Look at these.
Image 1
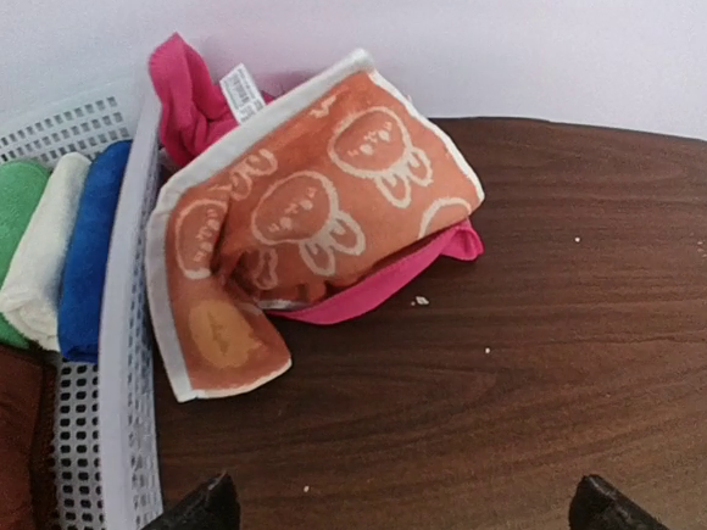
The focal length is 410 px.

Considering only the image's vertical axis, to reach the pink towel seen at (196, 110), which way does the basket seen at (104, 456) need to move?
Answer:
up
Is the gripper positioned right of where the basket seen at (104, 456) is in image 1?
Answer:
yep
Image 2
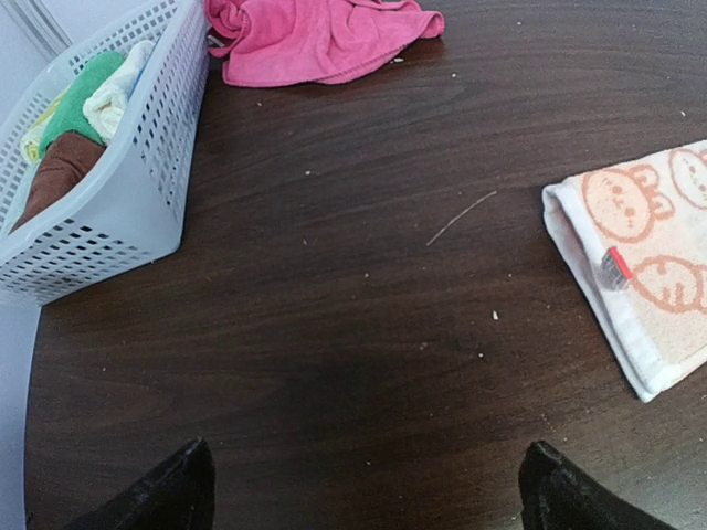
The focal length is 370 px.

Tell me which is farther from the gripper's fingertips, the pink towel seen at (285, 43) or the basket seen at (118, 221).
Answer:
the pink towel
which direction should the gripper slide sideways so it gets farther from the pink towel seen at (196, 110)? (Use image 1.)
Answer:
right
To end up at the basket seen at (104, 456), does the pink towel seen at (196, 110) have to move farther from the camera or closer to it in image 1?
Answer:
closer
